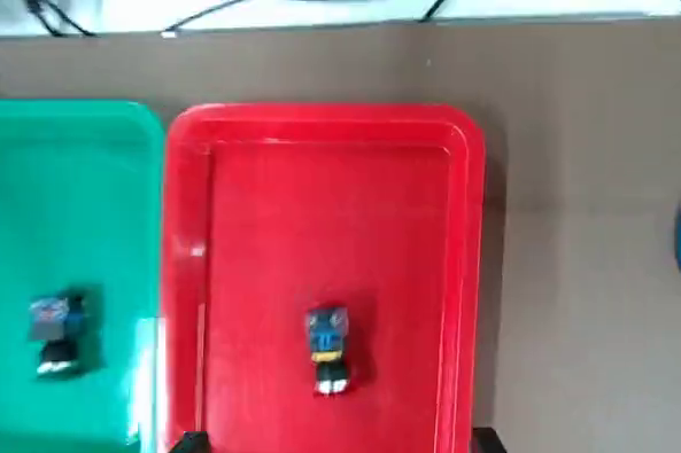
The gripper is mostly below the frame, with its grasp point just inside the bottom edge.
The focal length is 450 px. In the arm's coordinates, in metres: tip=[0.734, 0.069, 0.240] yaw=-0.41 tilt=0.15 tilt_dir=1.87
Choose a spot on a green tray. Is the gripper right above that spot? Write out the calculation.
Green tray: pixel (80, 161)
Where the gripper would land: (386, 340)
Offset right in the picture ≈ -0.282 m
Offset up in the picture ≈ 0.165 m
Picture right, in the arm's axes = (cos(yaw), sin(yaw)) = (cos(-0.41), sin(-0.41)) = (0.917, -0.399)
Picture up, in the arm's axes = (-sin(yaw), cos(yaw)) = (0.399, 0.917)
Move = offset right * picture right + offset up * picture up = -0.282 * (0.917, -0.399) + 0.165 * (0.399, 0.917) = (-0.193, 0.264) m
Target = tip + move = (0.734, 0.069) + (-0.193, 0.264) = (0.541, 0.333) m
Length of the move = sqrt((-0.193)^2 + 0.264^2) = 0.327 m
Lined up (within 0.02 m)? 0.327 >= 0.02, so no
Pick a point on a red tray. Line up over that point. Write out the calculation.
Red tray: pixel (302, 207)
Where the gripper would land: (386, 340)
Offset right in the picture ≈ -0.073 m
Offset up in the picture ≈ 0.117 m
Picture right, in the arm's axes = (cos(yaw), sin(yaw)) = (cos(-0.41), sin(-0.41)) = (0.917, -0.399)
Picture up, in the arm's axes = (-sin(yaw), cos(yaw)) = (0.399, 0.917)
Move = offset right * picture right + offset up * picture up = -0.073 * (0.917, -0.399) + 0.117 * (0.399, 0.917) = (-0.020, 0.136) m
Target = tip + move = (0.734, 0.069) + (-0.020, 0.136) = (0.714, 0.205) m
Length of the move = sqrt((-0.020)^2 + 0.136^2) = 0.137 m
Already lined up (within 0.02 m)? 0.137 >= 0.02, so no
